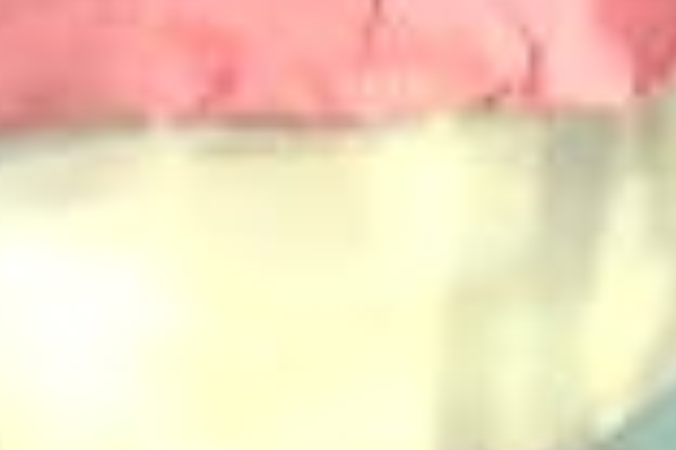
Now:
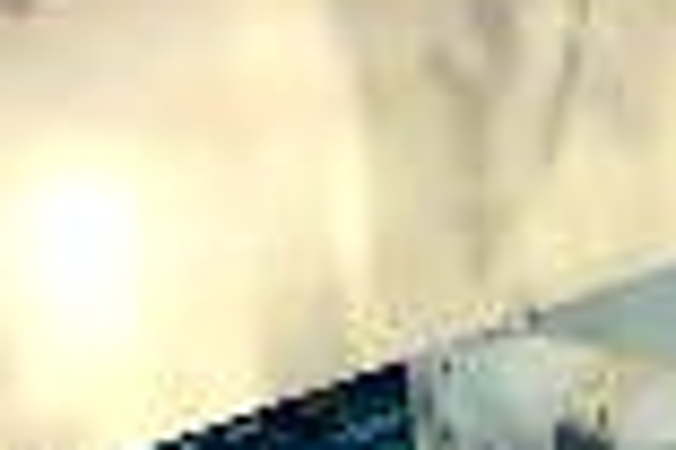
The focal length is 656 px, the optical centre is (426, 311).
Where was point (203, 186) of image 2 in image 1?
[404, 388]
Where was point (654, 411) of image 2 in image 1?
out of view
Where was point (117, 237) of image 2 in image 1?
[340, 447]
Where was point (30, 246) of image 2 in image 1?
out of view
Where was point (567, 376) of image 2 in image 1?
out of view
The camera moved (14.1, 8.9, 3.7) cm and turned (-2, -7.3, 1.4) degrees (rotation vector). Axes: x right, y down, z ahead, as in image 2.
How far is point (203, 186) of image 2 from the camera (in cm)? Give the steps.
Same point in image 1: (404, 388)
Lens distortion: too large to triangulate
Depth by eye: about 30.6 cm
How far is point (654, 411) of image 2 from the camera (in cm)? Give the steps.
Same point in image 1: out of view, so can't triangulate
Depth by eye: about 37.8 cm
